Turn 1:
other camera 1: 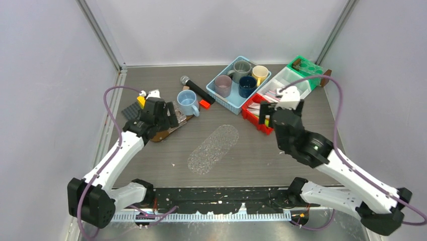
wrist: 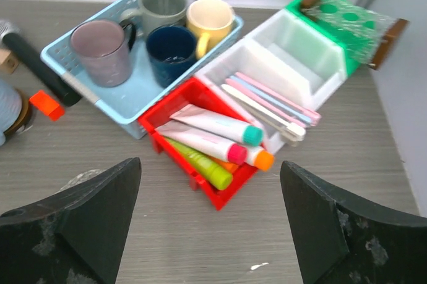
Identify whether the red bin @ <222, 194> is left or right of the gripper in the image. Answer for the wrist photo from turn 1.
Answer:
Right for the red bin @ <222, 194>.
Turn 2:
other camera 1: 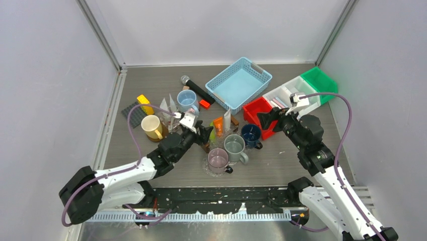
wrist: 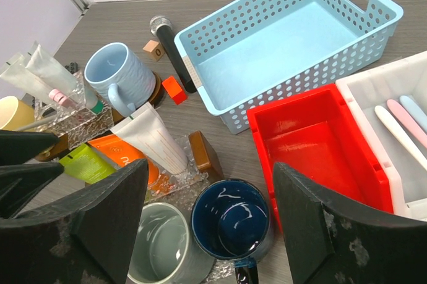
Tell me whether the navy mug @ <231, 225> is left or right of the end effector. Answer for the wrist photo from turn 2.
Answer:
Should be right.
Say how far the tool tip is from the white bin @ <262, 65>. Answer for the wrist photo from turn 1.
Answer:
Close to 36.5 cm.
